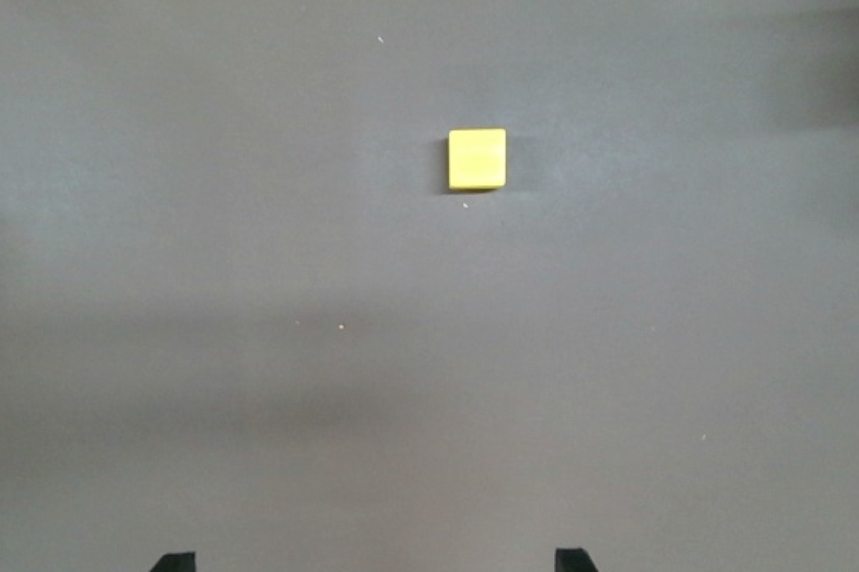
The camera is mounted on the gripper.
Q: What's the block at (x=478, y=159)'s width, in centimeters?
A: Just about 5.4 centimeters.
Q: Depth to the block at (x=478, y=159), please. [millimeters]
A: Looks like 541 millimeters.
